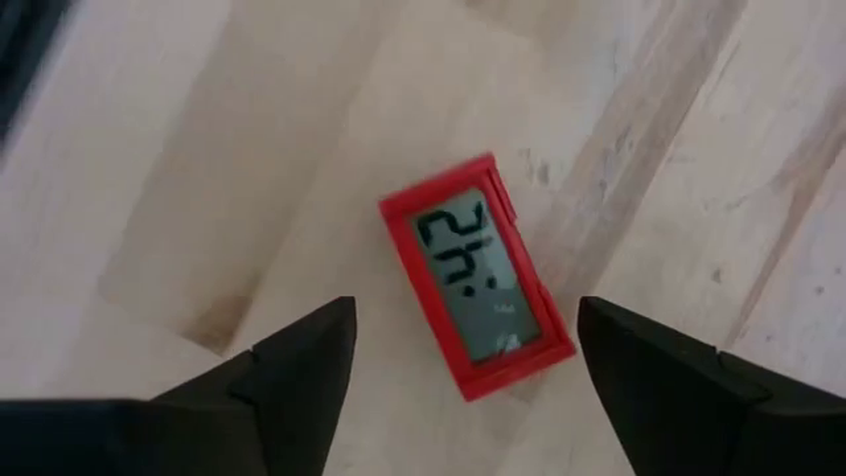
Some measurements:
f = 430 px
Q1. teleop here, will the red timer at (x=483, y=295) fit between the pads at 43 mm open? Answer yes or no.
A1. Yes

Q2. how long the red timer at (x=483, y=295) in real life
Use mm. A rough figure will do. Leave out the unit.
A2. 60

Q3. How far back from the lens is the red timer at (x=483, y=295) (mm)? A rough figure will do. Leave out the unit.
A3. 118

